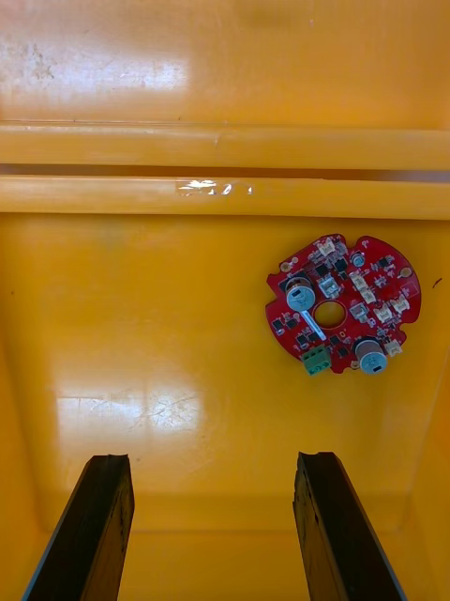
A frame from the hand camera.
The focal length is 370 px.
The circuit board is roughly 9.0 cm across.
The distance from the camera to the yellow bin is 23.4 cm.
